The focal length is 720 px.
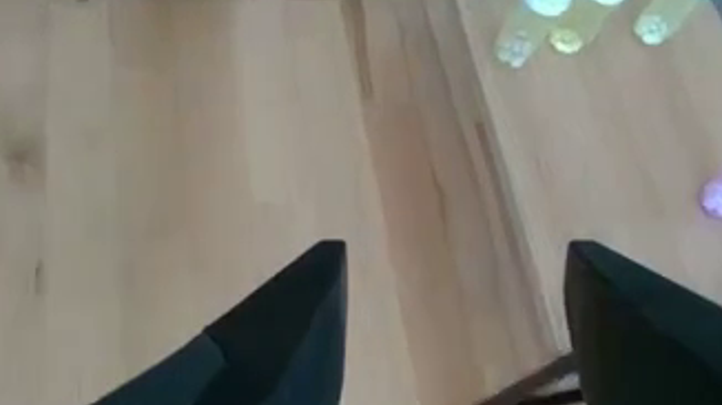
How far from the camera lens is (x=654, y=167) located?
1.402 ft

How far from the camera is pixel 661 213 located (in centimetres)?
41.4

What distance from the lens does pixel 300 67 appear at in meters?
0.584

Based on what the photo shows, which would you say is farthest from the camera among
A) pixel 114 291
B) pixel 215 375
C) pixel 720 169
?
pixel 114 291

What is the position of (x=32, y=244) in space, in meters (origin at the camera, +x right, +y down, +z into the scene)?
(-0.221, 0.028, 0.486)

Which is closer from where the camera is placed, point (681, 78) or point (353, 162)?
point (681, 78)

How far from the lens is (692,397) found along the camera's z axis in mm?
70

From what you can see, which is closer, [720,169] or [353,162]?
[720,169]

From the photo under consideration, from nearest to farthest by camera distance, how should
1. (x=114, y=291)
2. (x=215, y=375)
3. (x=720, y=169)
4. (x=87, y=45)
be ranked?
(x=215, y=375), (x=720, y=169), (x=114, y=291), (x=87, y=45)

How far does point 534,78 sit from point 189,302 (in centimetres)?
27.2

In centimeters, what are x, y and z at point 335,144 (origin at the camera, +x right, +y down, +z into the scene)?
(-2.0, -4.6, 56.0)

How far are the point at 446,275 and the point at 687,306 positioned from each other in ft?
1.493

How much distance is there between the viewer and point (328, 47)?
1.962 ft

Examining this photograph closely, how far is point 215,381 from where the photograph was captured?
0.215 feet

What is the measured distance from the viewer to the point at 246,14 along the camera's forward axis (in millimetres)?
596

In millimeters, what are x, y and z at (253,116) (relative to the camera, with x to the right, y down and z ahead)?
(-84, -68, 558)

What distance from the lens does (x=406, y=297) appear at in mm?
520

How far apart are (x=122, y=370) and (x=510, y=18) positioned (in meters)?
0.327

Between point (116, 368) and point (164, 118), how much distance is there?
18.7 centimetres

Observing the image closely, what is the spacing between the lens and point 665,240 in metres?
0.407

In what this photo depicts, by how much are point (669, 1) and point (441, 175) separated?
21.3 cm

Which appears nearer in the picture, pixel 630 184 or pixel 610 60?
pixel 630 184

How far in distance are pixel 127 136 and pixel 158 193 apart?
5.3 centimetres
